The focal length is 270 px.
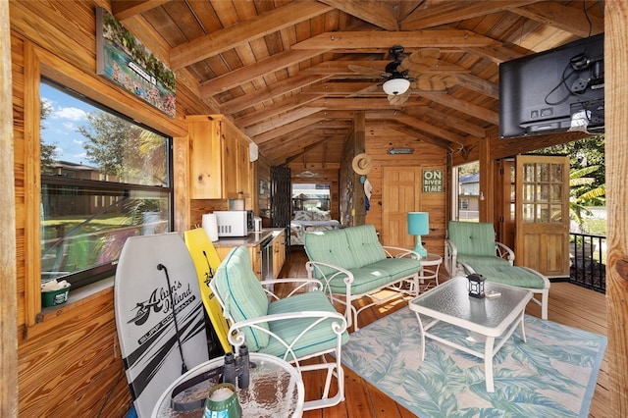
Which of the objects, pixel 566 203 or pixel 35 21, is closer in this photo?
pixel 35 21

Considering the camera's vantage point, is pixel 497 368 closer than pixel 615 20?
No

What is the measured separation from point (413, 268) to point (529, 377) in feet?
4.74

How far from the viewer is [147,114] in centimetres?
196

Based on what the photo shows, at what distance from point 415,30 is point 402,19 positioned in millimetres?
184

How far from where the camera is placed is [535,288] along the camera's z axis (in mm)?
2877

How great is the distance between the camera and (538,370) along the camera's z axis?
2062 mm

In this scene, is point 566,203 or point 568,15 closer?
point 568,15

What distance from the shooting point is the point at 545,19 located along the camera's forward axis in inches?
89.5

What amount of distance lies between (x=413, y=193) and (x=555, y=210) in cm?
244

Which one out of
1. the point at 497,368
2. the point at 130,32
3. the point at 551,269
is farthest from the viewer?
the point at 551,269

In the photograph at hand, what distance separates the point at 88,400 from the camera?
4.54 feet

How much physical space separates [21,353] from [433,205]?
252 inches

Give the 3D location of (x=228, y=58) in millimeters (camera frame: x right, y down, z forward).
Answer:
(-852, -1494, 2693)

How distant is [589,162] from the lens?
295 inches

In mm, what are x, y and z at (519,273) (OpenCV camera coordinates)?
(2329, 728, 3076)

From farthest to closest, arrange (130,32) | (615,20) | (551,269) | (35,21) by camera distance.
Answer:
(551,269)
(130,32)
(35,21)
(615,20)

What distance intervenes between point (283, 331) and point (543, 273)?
4810 millimetres

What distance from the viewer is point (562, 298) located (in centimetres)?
360

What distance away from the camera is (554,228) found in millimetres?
4520

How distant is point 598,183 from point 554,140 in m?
5.82

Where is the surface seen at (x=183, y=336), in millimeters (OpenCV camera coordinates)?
(-856, 837, 1788)

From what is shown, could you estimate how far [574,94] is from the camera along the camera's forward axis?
1.93 metres
